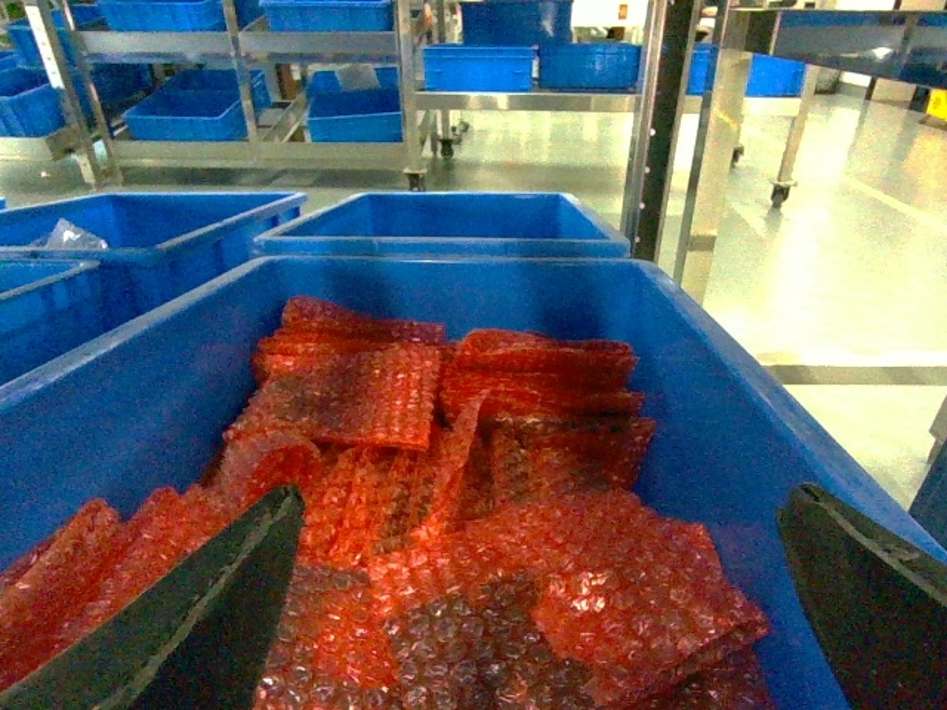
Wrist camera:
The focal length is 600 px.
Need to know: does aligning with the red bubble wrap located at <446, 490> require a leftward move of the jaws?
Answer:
yes
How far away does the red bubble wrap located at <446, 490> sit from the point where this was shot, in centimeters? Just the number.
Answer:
31.6
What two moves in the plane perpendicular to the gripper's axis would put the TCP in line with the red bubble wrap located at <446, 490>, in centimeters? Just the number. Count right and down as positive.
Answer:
[-3.1, 14.5]
